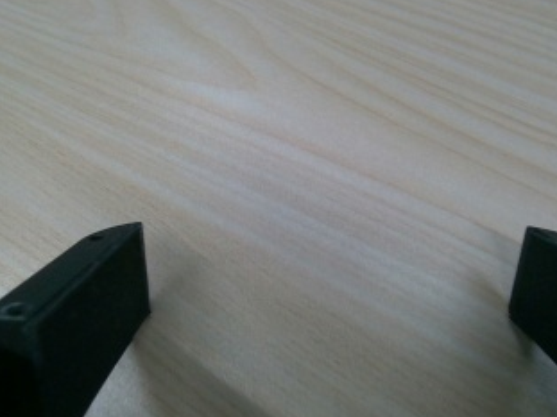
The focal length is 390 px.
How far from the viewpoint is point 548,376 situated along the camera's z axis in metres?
0.087

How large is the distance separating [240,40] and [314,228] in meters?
0.079

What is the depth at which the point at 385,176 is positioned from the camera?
0.374ft

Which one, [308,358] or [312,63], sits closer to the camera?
[308,358]

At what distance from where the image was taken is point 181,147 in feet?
0.394

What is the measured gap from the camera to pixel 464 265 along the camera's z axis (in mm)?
100

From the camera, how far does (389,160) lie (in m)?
0.116

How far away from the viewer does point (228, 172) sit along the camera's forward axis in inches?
4.55

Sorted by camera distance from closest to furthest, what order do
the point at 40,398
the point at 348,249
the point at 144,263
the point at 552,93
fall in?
the point at 40,398 → the point at 144,263 → the point at 348,249 → the point at 552,93

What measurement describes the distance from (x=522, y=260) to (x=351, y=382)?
0.045 metres

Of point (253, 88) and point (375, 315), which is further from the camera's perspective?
point (253, 88)

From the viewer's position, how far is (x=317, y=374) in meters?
0.089

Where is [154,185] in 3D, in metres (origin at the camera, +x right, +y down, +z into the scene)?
(-0.036, -0.007, 0.114)

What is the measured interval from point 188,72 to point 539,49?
0.126 meters

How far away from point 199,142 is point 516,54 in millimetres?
116

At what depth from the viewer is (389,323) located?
0.309 feet

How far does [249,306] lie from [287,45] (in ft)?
0.310

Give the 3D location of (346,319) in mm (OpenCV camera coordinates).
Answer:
(17, 27, 95)

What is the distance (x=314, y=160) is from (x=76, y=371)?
81 mm

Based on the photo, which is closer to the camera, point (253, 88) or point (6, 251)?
point (6, 251)

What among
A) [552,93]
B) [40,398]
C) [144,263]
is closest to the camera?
[40,398]

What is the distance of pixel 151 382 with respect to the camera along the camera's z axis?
8.9 centimetres

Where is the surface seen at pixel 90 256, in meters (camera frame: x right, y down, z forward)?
(-0.032, 0.008, 0.068)
